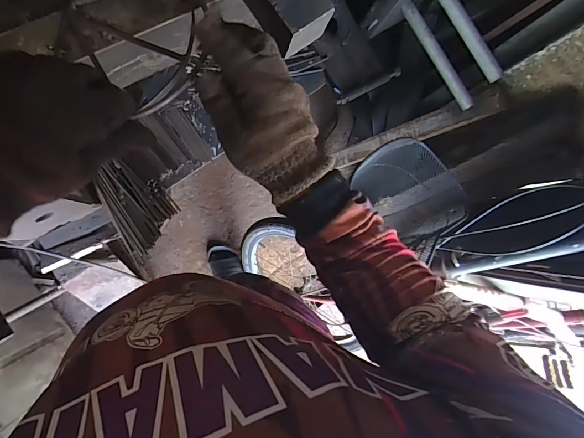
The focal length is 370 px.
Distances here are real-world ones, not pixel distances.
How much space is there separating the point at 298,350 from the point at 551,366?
1.108m

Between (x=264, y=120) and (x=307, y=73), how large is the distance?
27.57 inches

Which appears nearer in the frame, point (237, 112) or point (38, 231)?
point (237, 112)

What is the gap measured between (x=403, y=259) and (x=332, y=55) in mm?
795

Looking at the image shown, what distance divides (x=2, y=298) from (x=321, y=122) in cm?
118.0

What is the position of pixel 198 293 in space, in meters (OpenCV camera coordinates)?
(-0.088, 0.069, 0.340)

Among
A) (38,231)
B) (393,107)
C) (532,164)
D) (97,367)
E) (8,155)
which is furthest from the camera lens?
(393,107)

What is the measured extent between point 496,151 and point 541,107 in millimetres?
124

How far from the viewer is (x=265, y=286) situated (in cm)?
52.1

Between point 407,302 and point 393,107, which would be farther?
point 393,107

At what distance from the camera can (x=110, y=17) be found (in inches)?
12.76

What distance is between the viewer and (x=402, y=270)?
0.331m

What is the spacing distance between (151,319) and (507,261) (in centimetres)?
62.4

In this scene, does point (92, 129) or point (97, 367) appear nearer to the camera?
point (92, 129)

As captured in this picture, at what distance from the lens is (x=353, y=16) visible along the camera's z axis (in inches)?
37.61

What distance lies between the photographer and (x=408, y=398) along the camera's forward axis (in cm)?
23.9

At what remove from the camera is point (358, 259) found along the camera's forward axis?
1.086 ft

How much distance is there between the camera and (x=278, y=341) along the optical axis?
0.279 m

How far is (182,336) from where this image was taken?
0.281 metres

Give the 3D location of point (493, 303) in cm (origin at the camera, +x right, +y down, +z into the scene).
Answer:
(52.5, 21.9, 99.5)

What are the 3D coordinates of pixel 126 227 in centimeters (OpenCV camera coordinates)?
(-38.7, 2.0, 83.8)

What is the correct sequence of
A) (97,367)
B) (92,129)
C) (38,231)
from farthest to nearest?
(38,231) → (97,367) → (92,129)

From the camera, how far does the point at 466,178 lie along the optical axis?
0.956 m
